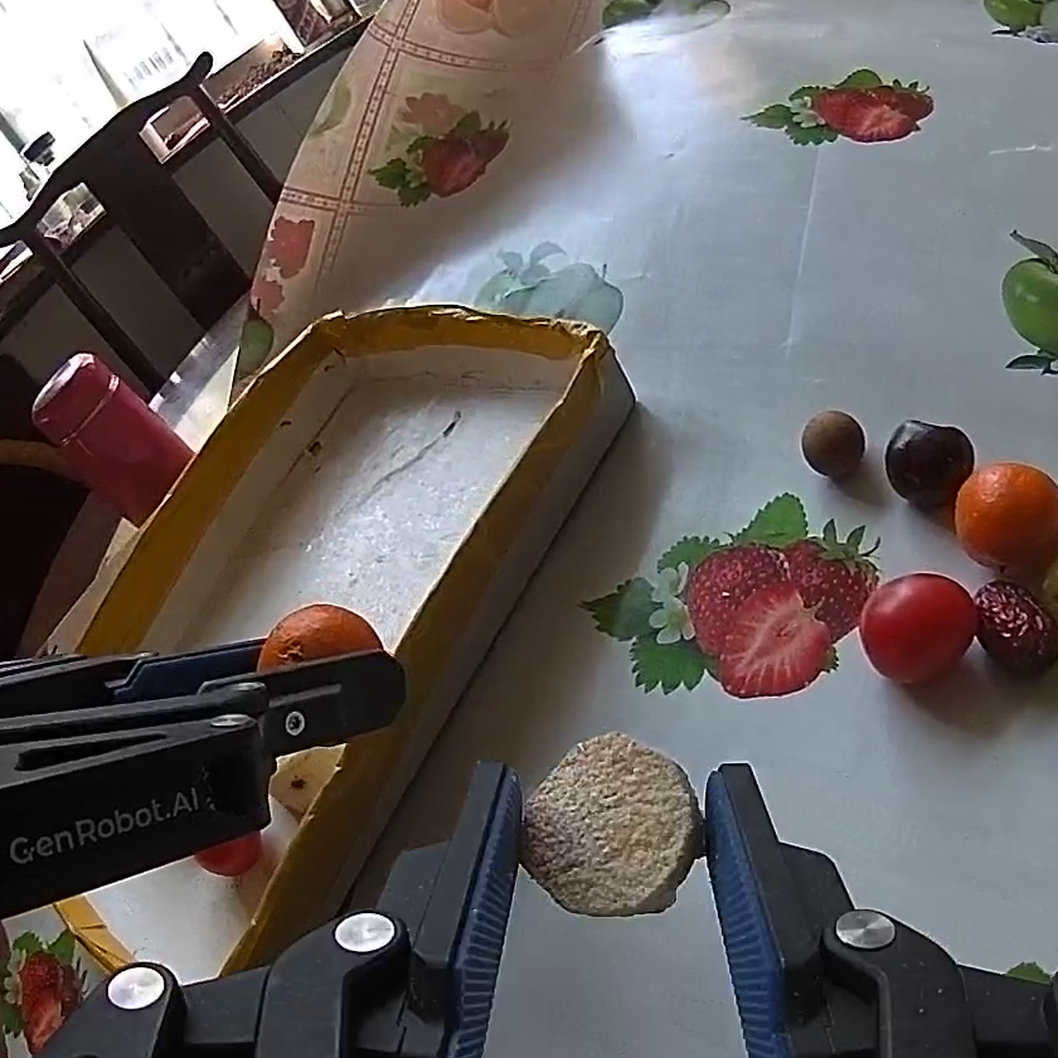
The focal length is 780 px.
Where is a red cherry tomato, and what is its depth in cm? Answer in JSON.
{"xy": [918, 620], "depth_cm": 19.2}
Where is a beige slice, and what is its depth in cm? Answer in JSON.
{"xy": [611, 830], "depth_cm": 11.6}
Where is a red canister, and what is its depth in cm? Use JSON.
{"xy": [129, 455], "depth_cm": 44.9}
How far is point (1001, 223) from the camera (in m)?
0.268
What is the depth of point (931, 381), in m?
0.254
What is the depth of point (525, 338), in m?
0.318
